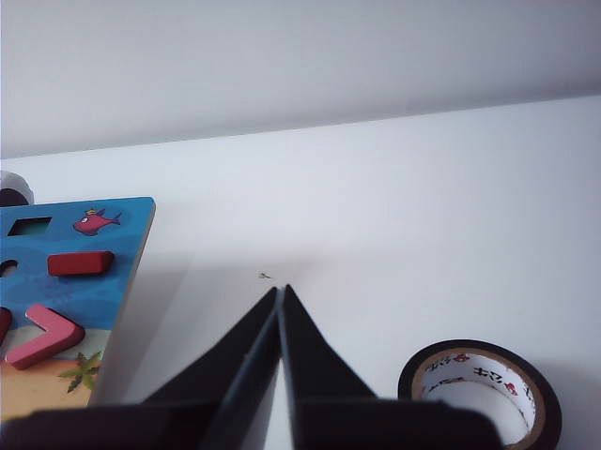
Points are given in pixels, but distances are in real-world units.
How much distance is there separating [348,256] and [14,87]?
518 millimetres

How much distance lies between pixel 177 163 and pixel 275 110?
153 millimetres

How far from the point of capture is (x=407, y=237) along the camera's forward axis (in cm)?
33.0

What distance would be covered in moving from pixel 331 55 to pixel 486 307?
14.91 inches

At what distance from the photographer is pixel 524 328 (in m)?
0.246

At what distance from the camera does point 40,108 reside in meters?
0.572

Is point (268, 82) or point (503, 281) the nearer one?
point (503, 281)

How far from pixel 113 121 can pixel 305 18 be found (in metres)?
0.289

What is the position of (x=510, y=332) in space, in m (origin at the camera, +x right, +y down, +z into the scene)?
(0.117, 0.062, 0.245)

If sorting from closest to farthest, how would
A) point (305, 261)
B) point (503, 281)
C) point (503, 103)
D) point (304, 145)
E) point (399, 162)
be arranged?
point (503, 281)
point (305, 261)
point (399, 162)
point (304, 145)
point (503, 103)

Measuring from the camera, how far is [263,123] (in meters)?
0.575

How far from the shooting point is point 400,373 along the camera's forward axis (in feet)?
0.750

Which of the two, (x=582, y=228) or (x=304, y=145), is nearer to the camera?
(x=582, y=228)

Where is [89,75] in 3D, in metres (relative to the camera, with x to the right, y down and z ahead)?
(-0.275, -0.189, 0.547)

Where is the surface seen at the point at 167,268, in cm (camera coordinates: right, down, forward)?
(-10.5, 3.4, 32.3)

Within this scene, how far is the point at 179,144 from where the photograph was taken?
1.772 ft

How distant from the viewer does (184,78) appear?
545 millimetres

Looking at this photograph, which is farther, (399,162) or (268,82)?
(268,82)

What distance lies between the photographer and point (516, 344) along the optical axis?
238mm

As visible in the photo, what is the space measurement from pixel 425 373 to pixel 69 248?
8.59 inches

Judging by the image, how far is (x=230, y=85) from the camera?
549 millimetres

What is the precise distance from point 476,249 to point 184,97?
418mm

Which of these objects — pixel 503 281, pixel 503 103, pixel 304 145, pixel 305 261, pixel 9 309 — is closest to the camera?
pixel 9 309
